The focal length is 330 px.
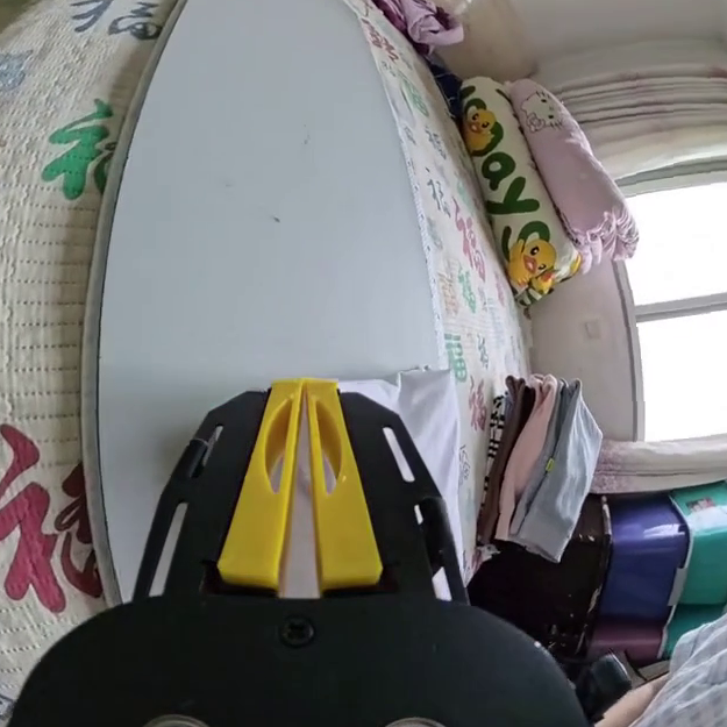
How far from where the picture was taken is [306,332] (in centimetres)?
28.9

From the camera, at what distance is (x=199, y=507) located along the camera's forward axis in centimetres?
6.6

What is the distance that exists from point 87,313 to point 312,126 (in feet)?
1.169

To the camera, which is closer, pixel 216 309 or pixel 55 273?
pixel 55 273

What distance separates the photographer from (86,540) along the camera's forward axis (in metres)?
0.130

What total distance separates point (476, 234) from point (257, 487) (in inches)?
42.79

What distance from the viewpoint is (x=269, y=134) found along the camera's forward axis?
0.287 metres

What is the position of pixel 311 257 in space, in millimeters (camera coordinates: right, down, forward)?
(-49, -104, 308)

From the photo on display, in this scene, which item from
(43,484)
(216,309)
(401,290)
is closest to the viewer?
(43,484)

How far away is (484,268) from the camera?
3.181ft

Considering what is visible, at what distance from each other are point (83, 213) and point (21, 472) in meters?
0.175

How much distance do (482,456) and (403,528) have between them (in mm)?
729

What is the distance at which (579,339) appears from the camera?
5.258ft

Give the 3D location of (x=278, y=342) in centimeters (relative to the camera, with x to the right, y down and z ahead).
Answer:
(-6.9, -1.8, 26.1)

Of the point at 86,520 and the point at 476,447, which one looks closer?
the point at 86,520

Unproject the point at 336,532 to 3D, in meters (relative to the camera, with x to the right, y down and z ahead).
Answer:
(-0.005, 0.038, 0.068)

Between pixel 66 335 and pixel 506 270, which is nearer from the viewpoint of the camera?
pixel 66 335

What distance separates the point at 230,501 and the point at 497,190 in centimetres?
149.2

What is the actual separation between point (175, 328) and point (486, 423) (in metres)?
0.728

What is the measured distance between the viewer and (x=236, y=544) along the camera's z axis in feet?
0.199

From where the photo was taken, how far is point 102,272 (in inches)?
6.16

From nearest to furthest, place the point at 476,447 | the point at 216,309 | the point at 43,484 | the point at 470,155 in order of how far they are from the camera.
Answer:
the point at 43,484, the point at 216,309, the point at 476,447, the point at 470,155

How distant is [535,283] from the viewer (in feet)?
4.392
